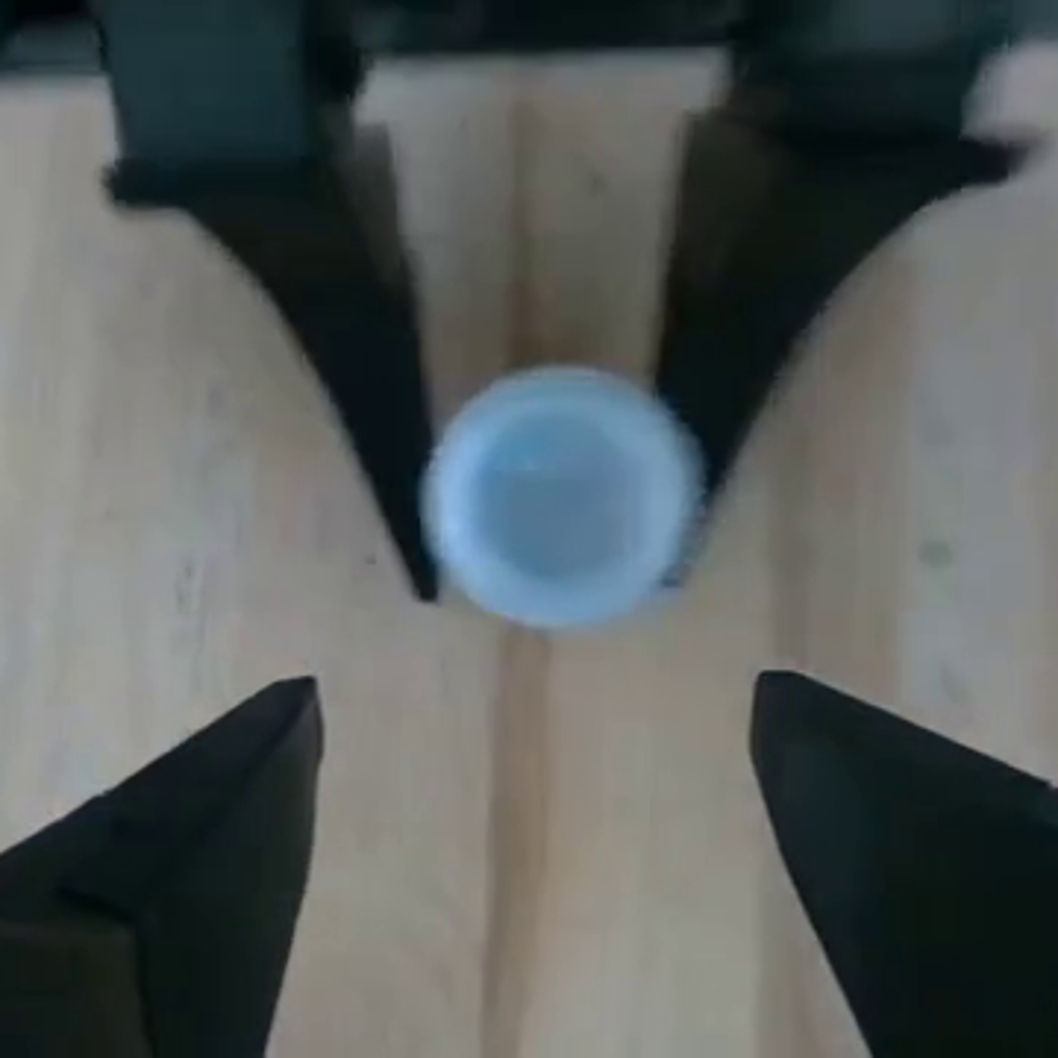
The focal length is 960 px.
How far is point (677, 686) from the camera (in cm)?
17.2
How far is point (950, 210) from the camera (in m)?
0.177
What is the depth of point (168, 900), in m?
0.063
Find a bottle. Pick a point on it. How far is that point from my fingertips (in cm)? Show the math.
Where the fingertips would meet: at (539, 704), depth ≈ 11.0 cm
Bottle: at (565, 492), depth ≈ 11.8 cm
Ahead = object depth − fingertip depth = 11.8 − 11.0 = 0.8 cm
Right of the fingertips ≈ 0.4 cm
Down from the fingertips ≈ -2.5 cm
Total distance = √(ahead² + right² + down²) = √(0.8² + 0.4² + (-2.5)²) = 2.7 cm
